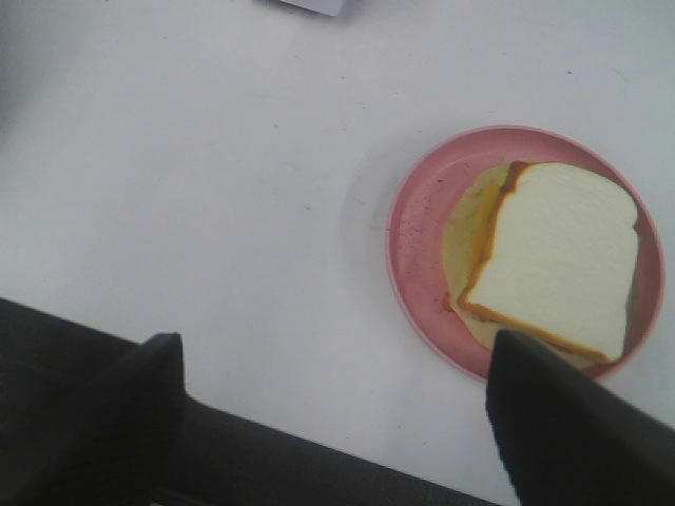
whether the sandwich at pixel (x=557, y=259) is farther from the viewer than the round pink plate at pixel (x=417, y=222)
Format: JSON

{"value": false}

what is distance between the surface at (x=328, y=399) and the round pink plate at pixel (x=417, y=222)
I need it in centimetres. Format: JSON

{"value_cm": 15.3}

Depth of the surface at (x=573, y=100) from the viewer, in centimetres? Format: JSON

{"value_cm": 48.2}

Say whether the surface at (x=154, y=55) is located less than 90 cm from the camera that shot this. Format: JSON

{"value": true}

